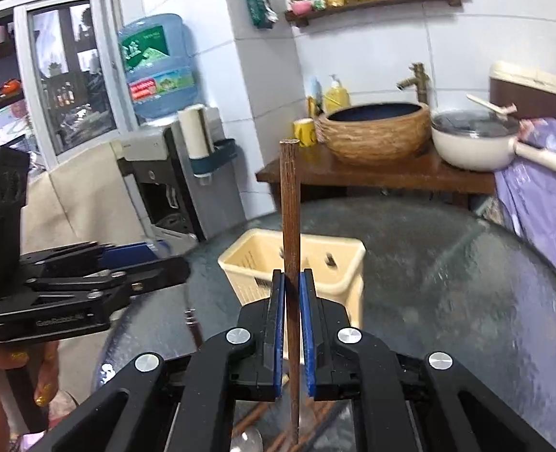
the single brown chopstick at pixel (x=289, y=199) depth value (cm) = 11
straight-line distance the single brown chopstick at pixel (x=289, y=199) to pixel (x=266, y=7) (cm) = 112
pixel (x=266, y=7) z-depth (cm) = 89
